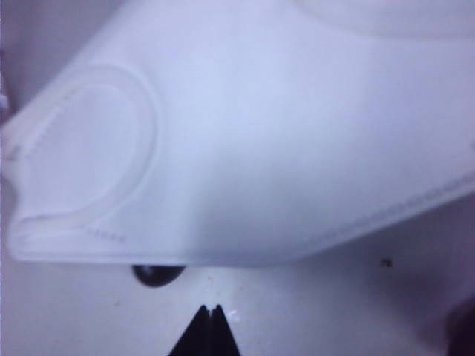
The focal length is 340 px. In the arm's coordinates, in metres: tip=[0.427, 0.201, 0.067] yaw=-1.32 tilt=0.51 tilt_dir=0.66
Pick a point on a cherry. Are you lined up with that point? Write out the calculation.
Cherry: pixel (157, 274)
Where the gripper would land: (236, 270)
Gap right in the picture: about -0.022 m
Gap up in the picture: about 0.004 m
Picture right, in the arm's axes = (cos(yaw), sin(yaw)) = (cos(-1.32), sin(-1.32)) = (0.248, -0.969)
Picture up, in the arm's axes = (-sin(yaw), cos(yaw)) = (0.969, 0.248)
Move = gap right * picture right + gap up * picture up = -0.022 * (0.248, -0.969) + 0.004 * (0.969, 0.248) = (-0.002, 0.022) m
Goal = tip + move = (0.427, 0.201) + (-0.002, 0.022) = (0.425, 0.223) m
Length of the move = sqrt((-0.002)^2 + 0.022^2) = 0.022 m
Lined up (within 0.02 m)? 0.022 >= 0.02, so no
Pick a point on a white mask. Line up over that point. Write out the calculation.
White mask: pixel (245, 142)
Where the gripper would land: (236, 270)
Gap right in the picture: about 0.003 m
Gap up in the picture: about 0.047 m
Picture right, in the arm's axes = (cos(yaw), sin(yaw)) = (cos(-1.32), sin(-1.32)) = (0.248, -0.969)
Picture up, in the arm's axes = (-sin(yaw), cos(yaw)) = (0.969, 0.248)
Move = gap right * picture right + gap up * picture up = 0.003 * (0.248, -0.969) + 0.047 * (0.969, 0.248) = (0.046, 0.009) m
Goal = tip + move = (0.427, 0.201) + (0.046, 0.009) = (0.473, 0.210) m
Length of the move = sqrt(0.046^2 + 0.009^2) = 0.047 m
Already lined up (within 0.02 m)? 0.047 >= 0.02, so no
